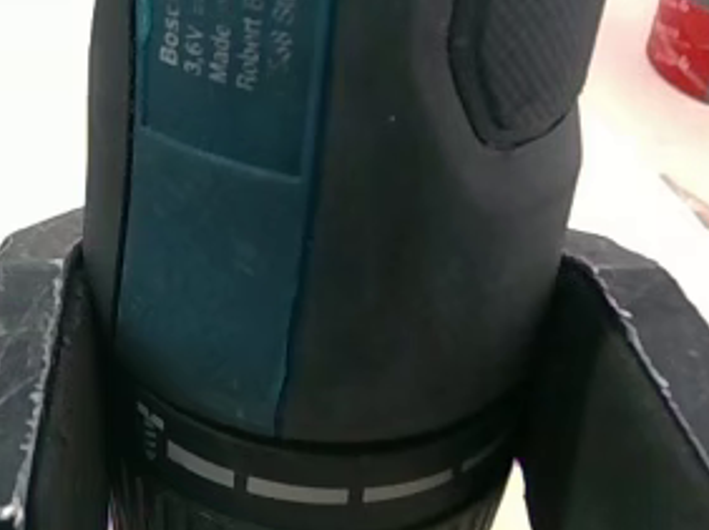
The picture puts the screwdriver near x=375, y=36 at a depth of 58 mm.
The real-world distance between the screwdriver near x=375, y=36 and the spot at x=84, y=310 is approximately 33 mm.
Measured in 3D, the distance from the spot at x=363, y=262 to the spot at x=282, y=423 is 15 mm.
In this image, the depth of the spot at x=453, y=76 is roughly 61 mm.
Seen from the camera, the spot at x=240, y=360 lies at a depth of 70 mm.
